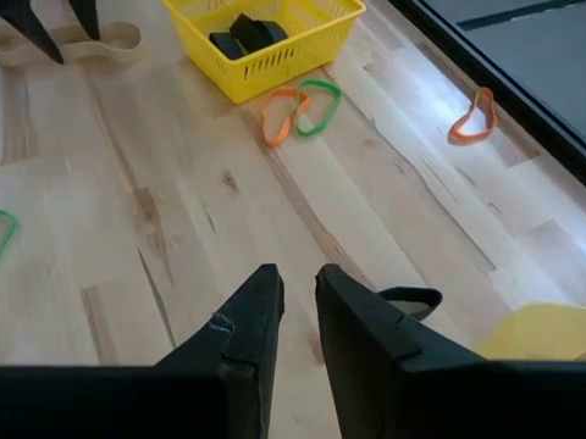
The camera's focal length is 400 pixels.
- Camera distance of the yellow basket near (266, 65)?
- 33.5 centimetres
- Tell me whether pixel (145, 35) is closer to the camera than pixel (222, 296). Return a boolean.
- False
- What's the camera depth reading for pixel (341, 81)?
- 39.3 centimetres
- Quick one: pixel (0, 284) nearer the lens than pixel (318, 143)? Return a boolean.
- True
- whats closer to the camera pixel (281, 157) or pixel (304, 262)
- Pixel (304, 262)
